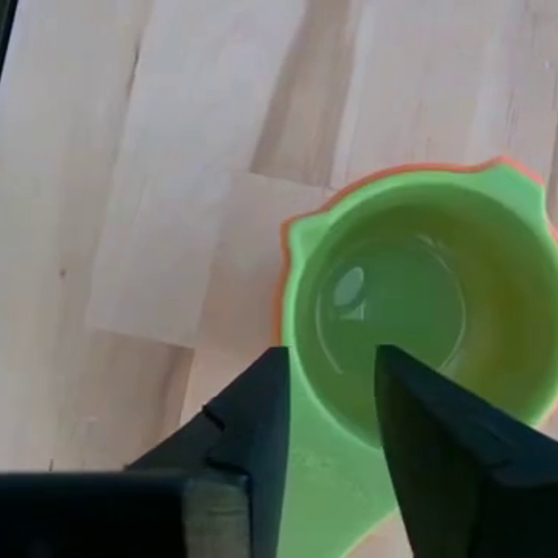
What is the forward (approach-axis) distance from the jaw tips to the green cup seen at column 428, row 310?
6.5cm
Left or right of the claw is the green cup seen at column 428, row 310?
right
